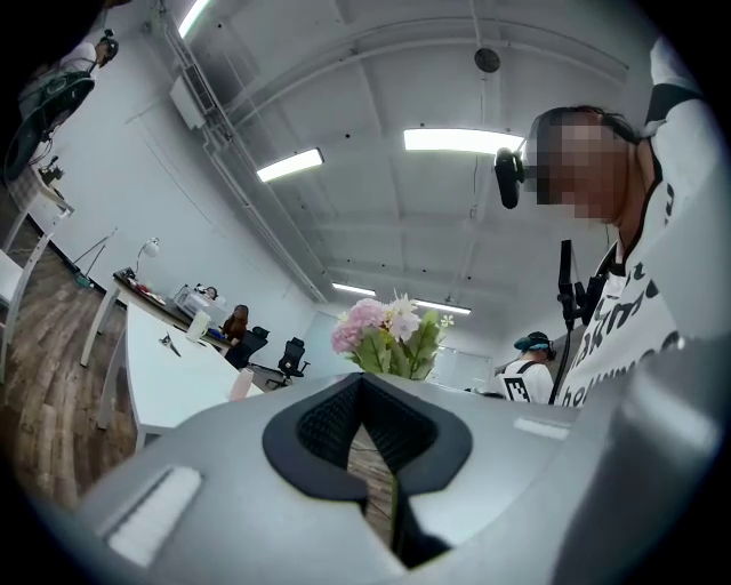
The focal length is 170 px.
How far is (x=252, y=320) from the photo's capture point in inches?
142.27

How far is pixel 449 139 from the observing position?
104.5 cm

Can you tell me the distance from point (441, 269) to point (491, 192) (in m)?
2.00

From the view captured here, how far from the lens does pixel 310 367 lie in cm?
445.6

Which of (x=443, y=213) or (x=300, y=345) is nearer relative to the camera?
(x=443, y=213)

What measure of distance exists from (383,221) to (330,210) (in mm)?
1175

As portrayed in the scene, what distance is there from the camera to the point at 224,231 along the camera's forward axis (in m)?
2.69

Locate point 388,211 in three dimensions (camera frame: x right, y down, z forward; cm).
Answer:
(48.5, -145.1, 300.4)

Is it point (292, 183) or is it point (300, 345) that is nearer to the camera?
point (292, 183)

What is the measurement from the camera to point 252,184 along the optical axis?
9.233ft

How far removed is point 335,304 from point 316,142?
14.598 feet

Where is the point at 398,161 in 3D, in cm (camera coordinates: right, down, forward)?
(52.2, -190.2, 216.8)

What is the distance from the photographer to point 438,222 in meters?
2.78

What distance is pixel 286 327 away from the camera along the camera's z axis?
15.100 ft

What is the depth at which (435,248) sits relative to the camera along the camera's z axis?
330.4 centimetres

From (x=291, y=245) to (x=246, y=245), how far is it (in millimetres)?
1211

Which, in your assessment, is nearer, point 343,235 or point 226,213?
point 226,213

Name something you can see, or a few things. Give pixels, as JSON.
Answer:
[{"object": "bouquet", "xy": [384, 333]}]
